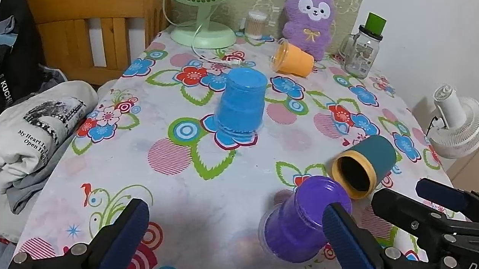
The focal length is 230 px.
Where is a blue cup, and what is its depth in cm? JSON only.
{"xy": [238, 116], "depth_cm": 31.2}
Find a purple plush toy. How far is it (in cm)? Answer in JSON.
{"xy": [310, 14], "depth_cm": 52.7}
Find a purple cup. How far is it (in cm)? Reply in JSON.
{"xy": [291, 230], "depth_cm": 18.5}
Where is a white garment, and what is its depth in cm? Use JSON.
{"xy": [61, 109], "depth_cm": 43.9}
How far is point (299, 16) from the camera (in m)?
0.538
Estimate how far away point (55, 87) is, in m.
0.527
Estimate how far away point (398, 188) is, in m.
0.307
